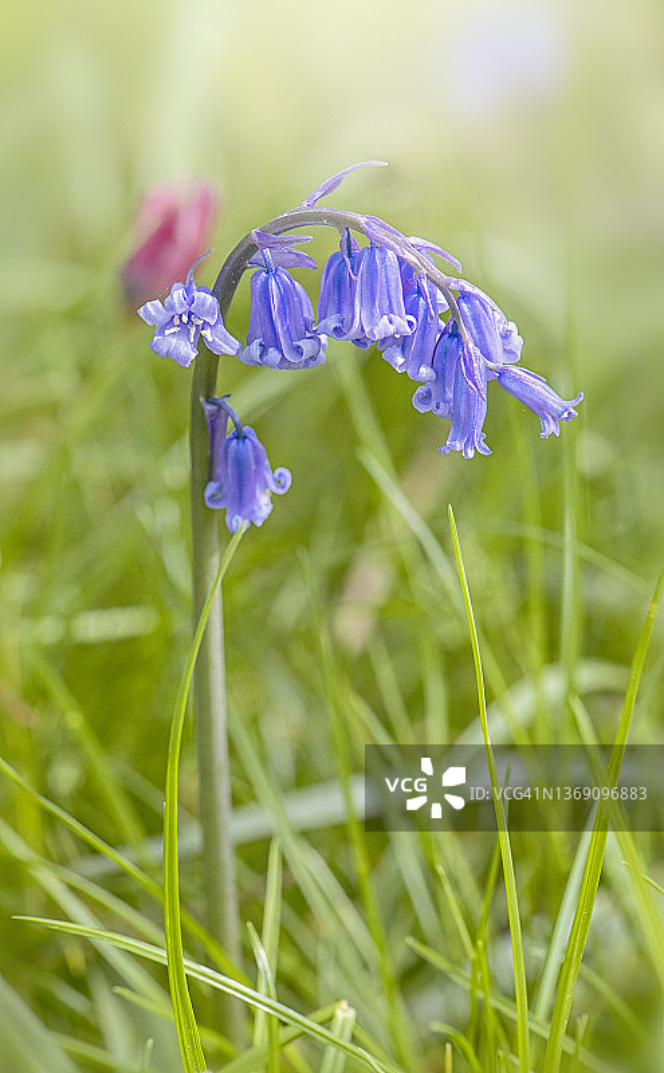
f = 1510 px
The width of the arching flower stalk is 2 inches.
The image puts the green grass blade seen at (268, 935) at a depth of 9 inches.
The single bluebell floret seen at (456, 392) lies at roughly 8 inches from the camera.
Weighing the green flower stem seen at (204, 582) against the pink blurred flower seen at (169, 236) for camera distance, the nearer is the green flower stem.
